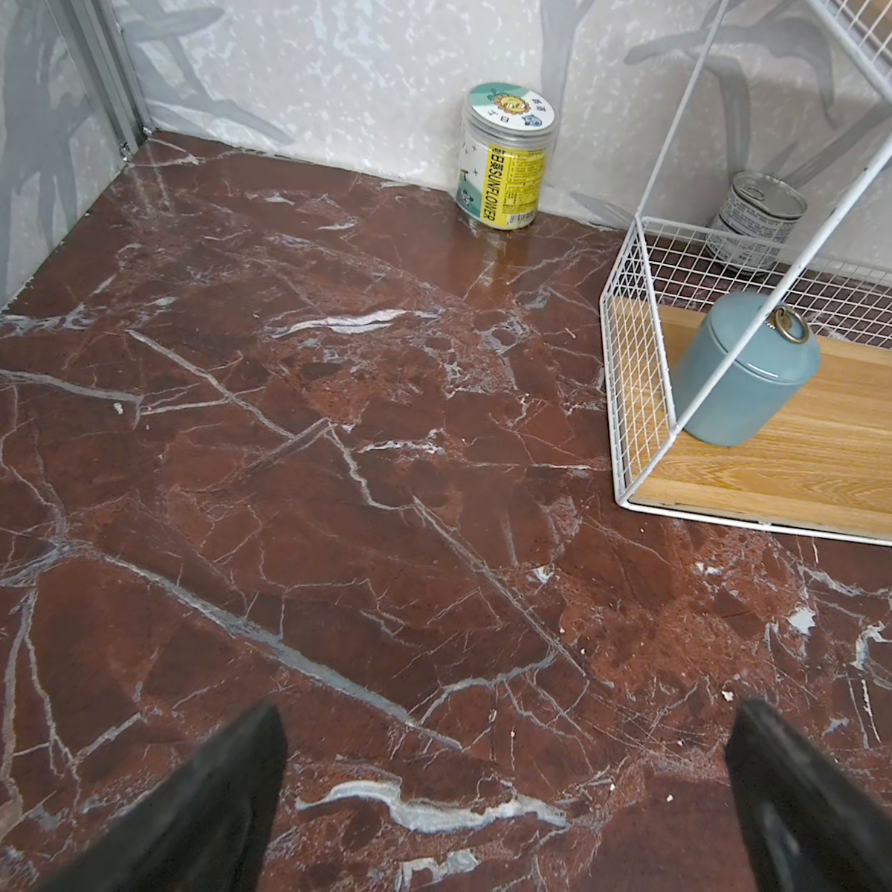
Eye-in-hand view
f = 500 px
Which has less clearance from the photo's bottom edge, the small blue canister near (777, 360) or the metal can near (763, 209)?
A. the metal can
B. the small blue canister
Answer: B
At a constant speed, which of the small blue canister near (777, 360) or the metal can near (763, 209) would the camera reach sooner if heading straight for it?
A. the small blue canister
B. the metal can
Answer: A
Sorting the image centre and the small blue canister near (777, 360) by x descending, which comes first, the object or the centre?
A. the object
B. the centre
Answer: A
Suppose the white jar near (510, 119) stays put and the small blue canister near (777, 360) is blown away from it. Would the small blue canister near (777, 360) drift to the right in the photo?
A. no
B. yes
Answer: B
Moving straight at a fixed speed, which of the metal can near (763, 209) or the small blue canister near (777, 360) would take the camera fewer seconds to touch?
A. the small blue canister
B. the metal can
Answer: A
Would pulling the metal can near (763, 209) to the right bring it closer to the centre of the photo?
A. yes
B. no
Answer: B
